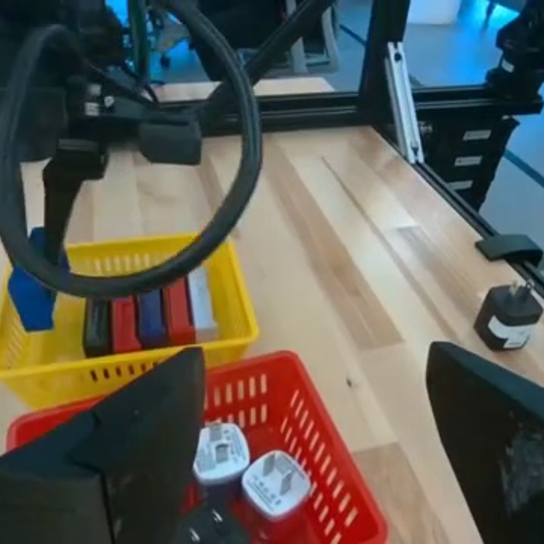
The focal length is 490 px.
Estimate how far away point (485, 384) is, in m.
0.082
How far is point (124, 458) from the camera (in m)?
0.063
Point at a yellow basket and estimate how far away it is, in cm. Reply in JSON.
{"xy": [29, 372], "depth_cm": 26.3}
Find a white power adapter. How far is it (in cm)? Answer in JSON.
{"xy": [275, 476], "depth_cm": 24.6}
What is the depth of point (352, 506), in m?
0.226
